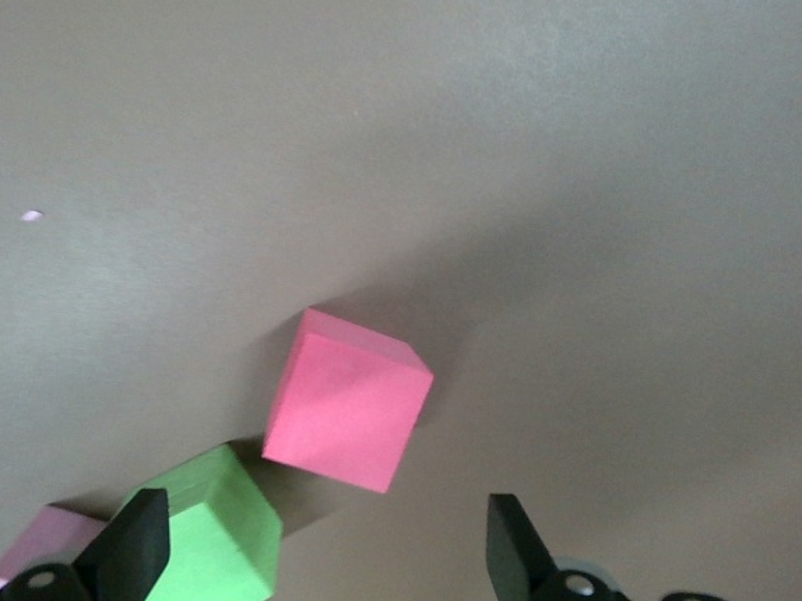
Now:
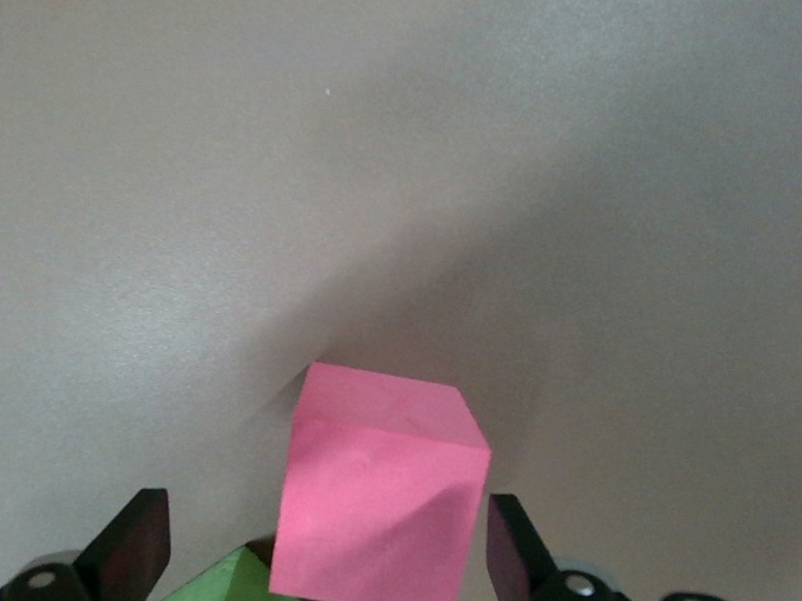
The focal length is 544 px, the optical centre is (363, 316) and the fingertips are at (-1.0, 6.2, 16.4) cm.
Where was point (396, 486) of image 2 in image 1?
[366, 390]
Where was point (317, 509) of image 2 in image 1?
[309, 397]
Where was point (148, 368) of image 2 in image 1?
[177, 291]
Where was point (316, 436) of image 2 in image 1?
[315, 349]
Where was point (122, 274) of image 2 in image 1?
[172, 215]
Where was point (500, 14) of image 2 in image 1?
[483, 87]
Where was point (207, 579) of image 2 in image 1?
[194, 463]
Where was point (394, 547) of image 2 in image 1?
[357, 433]
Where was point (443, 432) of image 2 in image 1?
[403, 361]
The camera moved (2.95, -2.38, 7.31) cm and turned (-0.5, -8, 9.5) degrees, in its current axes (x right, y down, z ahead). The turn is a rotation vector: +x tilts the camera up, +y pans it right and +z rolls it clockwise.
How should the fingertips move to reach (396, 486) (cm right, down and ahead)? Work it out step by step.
In image 1: (366, 390)
Lens distortion: small
Without the rotation = (366, 390) rotated by (0.5, 8, -9.5) degrees = (454, 378)
Shift in y = 378 − 486 = -108 px
Pixels from centre = 378 − 316 = 62 px
Depth = (focal length × move down − pixels from centre × move ahead) ÷ shift = (544 × (-2.38) − 62 × 7.31) ÷ (-108) = (-1294.72 − 453.22) ÷ (-108) = -1747.94 ÷ (-108) = 16.2 cm
Right of the camera = (x − centre x) × depth ÷ focal length = (396 − 363) × 16.2 ÷ 544 = 1.0 cm
Down from the camera = (y − centre y) × depth ÷ focal length = (486 − 316) × 16.2 ÷ 544 = 5.1 cm
Offset = (right, down, depth) − fingertips = (1.0, 5.1, 16.2) − (-1.0, 6.2, 16.4) = (2.0, -1.1, -0.2) cm
Between the fingers? maybe
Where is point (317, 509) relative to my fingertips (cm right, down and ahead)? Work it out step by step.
In image 1: (309, 397)
Lens distortion: small
Without the rotation = (309, 397) rotated by (0.5, 8, -9.5) degrees = (398, 393)
Shift in y = 393 − 509 = -116 px
Pixels from centre = 393 − 316 = 77 px
Depth = (focal length × move down − pixels from centre × move ahead) ÷ shift = (544 × (-2.38) − 77 × 7.31) ÷ (-116) = (-1294.72 − 562.87) ÷ (-116) = -1857.59 ÷ (-116) = 16.0 cm
Right of the camera = (x − centre x) × depth ÷ focal length = (317 − 363) × 16.0 ÷ 544 = -1.4 cm
Down from the camera = (y − centre y) × depth ÷ focal length = (509 − 316) × 16.0 ÷ 544 = 5.7 cm
Offset = (right, down, depth) − fingertips = (-1.4, 5.7, 16.0) − (-1.0, 6.2, 16.4) = (-0.4, -0.5, -0.4) cm
Between the fingers? yes
